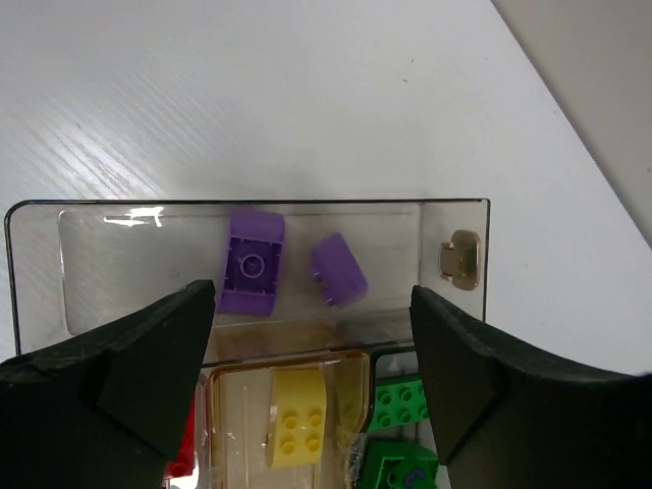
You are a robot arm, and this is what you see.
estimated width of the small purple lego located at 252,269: 29 millimeters
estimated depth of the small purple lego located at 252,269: 222 millimeters
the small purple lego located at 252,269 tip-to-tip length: 58 millimeters
